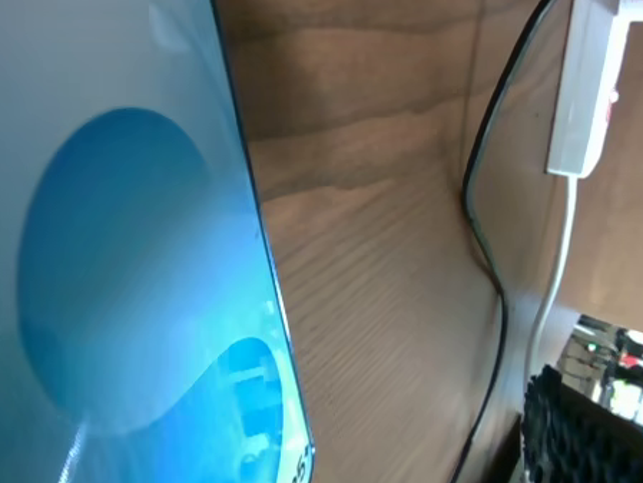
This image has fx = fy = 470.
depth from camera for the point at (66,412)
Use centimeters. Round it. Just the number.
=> 8
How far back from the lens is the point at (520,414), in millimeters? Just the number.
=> 528
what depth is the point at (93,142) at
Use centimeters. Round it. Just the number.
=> 8
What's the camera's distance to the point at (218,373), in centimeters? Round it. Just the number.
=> 11
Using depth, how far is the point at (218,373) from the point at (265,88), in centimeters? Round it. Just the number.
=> 7
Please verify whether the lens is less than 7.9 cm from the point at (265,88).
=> No.
